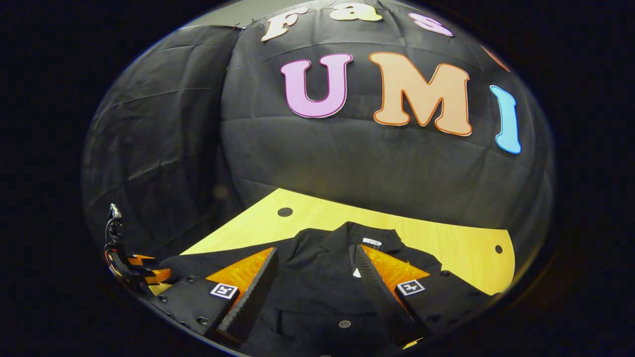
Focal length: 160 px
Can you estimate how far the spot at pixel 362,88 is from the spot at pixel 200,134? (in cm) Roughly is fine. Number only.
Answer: 81
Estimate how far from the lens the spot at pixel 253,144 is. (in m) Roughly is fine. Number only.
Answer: 0.75
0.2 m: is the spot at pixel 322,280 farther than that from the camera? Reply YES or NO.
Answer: YES
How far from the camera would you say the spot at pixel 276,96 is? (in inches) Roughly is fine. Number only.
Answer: 22
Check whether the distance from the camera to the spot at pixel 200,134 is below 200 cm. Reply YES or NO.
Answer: YES
